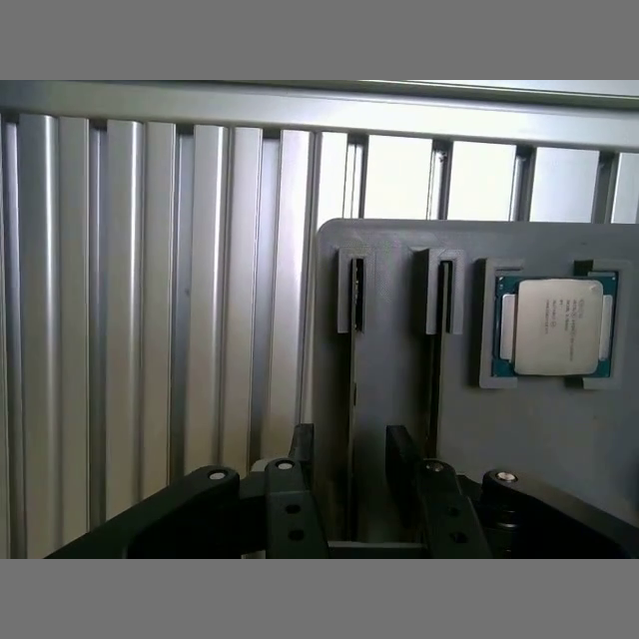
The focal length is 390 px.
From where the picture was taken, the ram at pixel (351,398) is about 18.0 centimeters away.
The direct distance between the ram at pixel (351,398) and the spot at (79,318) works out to 13.7 centimeters.
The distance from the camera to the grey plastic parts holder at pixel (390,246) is 17.8 centimeters.
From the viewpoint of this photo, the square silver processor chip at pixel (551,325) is 16.8 centimeters away.
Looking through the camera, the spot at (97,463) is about 19.7 centimeters away.
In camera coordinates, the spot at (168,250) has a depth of 18.7 centimeters.
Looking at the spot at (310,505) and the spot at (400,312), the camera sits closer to the spot at (310,505).
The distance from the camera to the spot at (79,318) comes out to 19.0 centimeters.
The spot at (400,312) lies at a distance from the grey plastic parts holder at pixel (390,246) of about 3.0 centimeters.
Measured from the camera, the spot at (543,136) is 18.2 centimeters away.
